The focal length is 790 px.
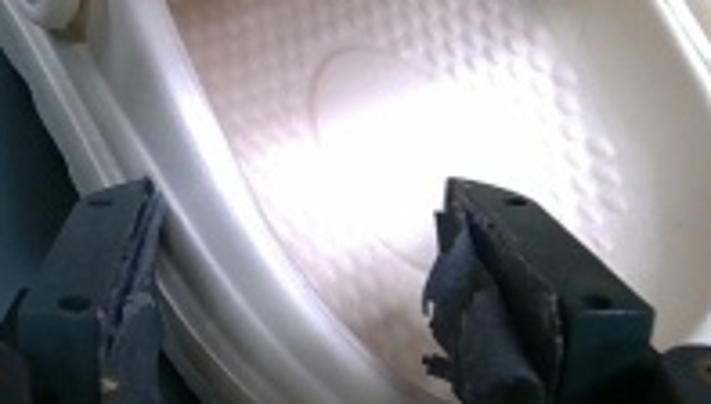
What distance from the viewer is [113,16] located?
9.9cm

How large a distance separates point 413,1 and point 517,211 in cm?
6.2

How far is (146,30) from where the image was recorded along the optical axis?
97 mm

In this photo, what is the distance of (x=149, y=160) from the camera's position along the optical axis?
9.5 cm

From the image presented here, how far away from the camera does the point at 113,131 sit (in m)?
0.104

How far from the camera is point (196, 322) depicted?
9.9 cm

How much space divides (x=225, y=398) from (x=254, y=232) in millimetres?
29

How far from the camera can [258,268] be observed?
0.100 metres

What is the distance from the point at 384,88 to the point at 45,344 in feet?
0.292

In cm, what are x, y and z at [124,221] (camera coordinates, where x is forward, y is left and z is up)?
(8.2, 2.5, -0.2)

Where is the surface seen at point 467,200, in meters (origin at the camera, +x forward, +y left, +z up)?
(0.099, -0.013, 0.000)

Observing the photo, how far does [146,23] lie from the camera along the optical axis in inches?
3.84

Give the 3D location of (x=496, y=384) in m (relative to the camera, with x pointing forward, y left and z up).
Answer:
(0.079, -0.013, -0.018)

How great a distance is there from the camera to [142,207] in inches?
3.43

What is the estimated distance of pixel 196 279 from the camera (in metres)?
0.093
